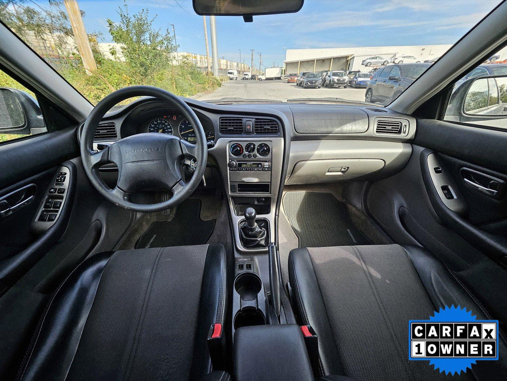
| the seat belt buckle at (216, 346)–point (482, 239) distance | 30.9 in. |
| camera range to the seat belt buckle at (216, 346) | 22.0 in. |
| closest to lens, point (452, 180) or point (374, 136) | Point (452, 180). |
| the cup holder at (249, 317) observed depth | 30.5 in. |
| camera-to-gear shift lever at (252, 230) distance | 40.0 in. |
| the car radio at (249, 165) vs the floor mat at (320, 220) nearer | The car radio. |
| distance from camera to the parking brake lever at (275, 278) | 33.1 in. |
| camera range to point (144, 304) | 28.1 in. |
